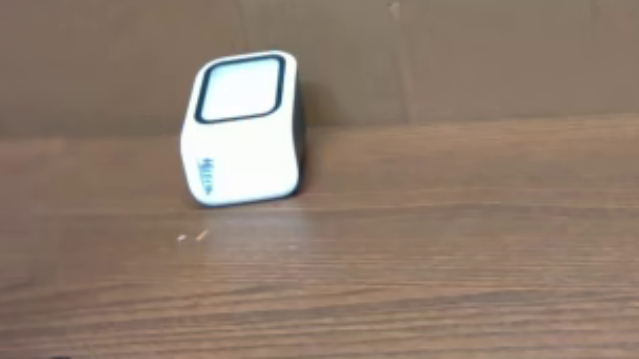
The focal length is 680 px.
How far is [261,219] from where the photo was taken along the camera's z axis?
0.541 metres

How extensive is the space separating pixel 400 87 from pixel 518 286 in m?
0.286

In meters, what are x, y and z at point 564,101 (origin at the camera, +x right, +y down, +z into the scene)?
(0.220, -0.070, 0.587)

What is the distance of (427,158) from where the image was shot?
0.576m

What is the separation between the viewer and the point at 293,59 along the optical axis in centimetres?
60.2

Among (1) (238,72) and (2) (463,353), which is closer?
(2) (463,353)

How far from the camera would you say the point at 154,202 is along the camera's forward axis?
0.602 m

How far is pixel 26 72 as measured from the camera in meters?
0.800

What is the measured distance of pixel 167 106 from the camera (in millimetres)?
748

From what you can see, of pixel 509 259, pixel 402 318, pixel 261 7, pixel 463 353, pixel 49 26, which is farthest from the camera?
pixel 49 26

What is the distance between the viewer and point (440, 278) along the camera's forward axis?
0.425 meters

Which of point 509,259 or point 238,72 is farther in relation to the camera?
point 238,72

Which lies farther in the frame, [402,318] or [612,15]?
[612,15]

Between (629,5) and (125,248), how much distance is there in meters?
0.445

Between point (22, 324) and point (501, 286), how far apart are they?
1.018ft

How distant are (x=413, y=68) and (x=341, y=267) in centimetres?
24.3

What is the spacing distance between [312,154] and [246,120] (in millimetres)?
92

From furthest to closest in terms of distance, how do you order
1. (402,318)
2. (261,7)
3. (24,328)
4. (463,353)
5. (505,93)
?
(261,7) → (505,93) → (24,328) → (402,318) → (463,353)

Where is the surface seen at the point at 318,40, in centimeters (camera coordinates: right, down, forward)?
(0.1, -13.1, 64.6)

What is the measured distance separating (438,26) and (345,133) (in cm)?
13.6

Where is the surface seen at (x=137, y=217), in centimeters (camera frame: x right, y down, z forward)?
(-14.4, 3.0, 58.4)

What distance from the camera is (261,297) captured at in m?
0.449

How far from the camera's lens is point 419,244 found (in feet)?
1.513
